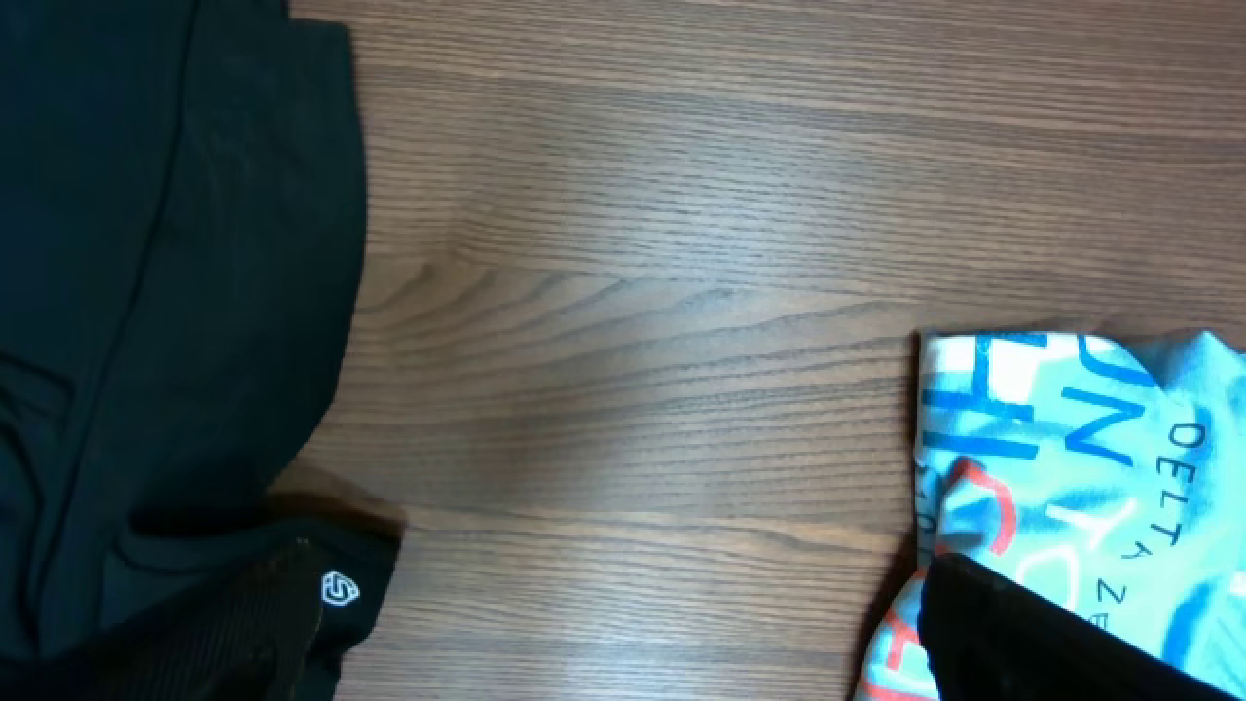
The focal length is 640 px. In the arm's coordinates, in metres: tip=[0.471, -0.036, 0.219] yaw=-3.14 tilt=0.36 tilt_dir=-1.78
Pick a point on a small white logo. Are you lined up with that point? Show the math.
Small white logo: pixel (339, 590)
Spot straight below the gripper: (587, 374)
Gap right in the picture ≈ -0.121 m
Gap up in the picture ≈ -0.106 m
Picture right, in the arm's axes = (cos(yaw), sin(yaw)) = (cos(-3.14), sin(-3.14)) = (-1.000, -0.002)
Picture up, in the arm's axes = (-sin(yaw), cos(yaw)) = (0.002, -1.000)
Move = gap right * picture right + gap up * picture up = -0.121 * (-1.000, -0.002) + (-0.106) * (0.002, -1.000) = (0.121, 0.106) m
Goal = tip + move = (0.471, -0.036) + (0.121, 0.106) = (0.592, 0.070) m
Distance to move = sqrt(0.121^2 + 0.106^2) = 0.161 m
Lined up (within 0.02 m)? 0.161 >= 0.02, so no
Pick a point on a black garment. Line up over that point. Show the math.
Black garment: pixel (183, 145)
Spot straight below the gripper: (587, 374)
Gap right in the picture ≈ -0.182 m
Gap up in the picture ≈ 0.106 m
Picture right, in the arm's axes = (cos(yaw), sin(yaw)) = (cos(-3.14), sin(-3.14)) = (-1.000, -0.002)
Picture up, in the arm's axes = (-sin(yaw), cos(yaw)) = (0.002, -1.000)
Move = gap right * picture right + gap up * picture up = -0.182 * (-1.000, -0.002) + 0.106 * (0.002, -1.000) = (0.182, -0.106) m
Goal = tip + move = (0.471, -0.036) + (0.182, -0.106) = (0.653, -0.142) m
Distance to move = sqrt(0.182^2 + (-0.106)^2) = 0.211 m
Already lined up (within 0.02 m)? 0.211 >= 0.02, so no
